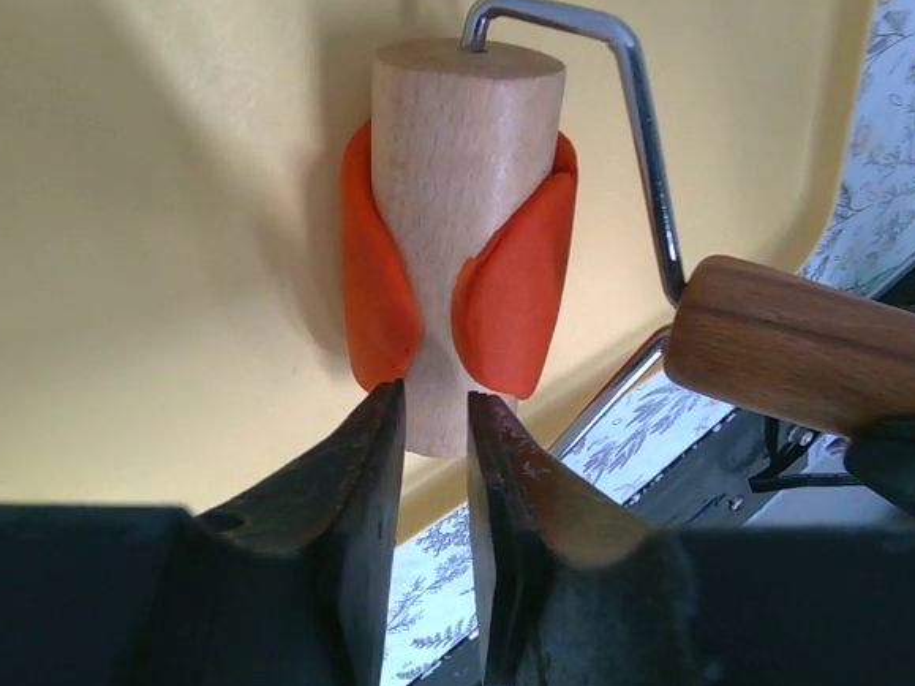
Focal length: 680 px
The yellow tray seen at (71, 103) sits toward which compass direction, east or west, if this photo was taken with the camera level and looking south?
east

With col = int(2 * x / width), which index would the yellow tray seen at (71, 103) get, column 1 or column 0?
column 0

